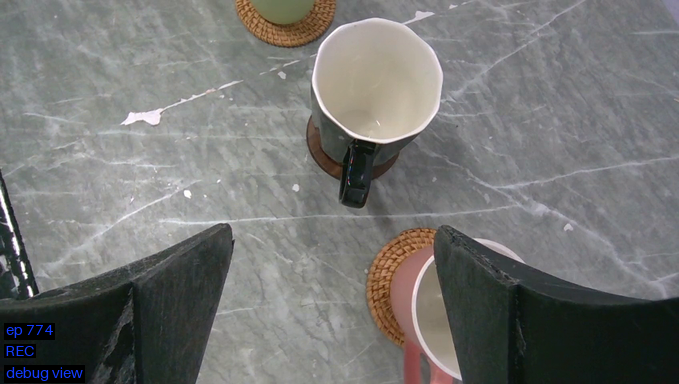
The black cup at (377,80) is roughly 7.4 centimetres across.
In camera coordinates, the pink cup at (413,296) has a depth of 20.1 centimetres.
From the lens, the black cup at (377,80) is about 26.6 centimetres away.
